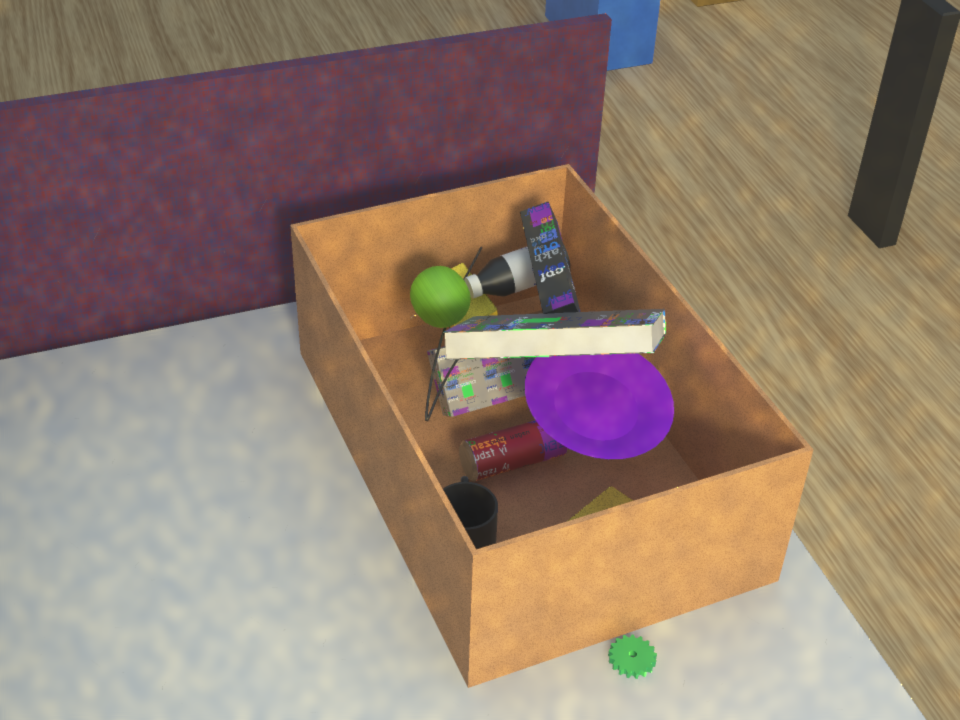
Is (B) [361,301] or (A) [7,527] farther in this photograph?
(B) [361,301]

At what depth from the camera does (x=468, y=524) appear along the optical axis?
64.16 inches

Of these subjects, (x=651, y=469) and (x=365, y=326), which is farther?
(x=365, y=326)

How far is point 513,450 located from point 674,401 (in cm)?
22.0

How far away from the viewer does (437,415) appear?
1.809m

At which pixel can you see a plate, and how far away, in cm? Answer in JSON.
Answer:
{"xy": [600, 403], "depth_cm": 163.7}

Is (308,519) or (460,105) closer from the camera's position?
(308,519)

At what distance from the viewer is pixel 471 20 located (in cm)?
397.0

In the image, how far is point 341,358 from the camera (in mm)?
1670

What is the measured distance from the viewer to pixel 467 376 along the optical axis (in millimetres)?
1746

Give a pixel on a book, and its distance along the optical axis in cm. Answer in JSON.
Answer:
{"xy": [557, 334], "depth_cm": 152.2}

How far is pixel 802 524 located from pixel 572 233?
2.960 feet

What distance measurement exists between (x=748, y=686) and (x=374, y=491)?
1.650 ft

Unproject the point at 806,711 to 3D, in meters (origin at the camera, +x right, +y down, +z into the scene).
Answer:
(0.355, 0.382, 1.478)

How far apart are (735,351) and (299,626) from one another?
5.130ft

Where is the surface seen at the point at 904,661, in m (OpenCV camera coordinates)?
(0.714, 0.507, 2.288)

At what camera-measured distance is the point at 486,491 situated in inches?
62.13

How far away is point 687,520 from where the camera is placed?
4.782 ft

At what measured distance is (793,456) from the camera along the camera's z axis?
146.3 centimetres
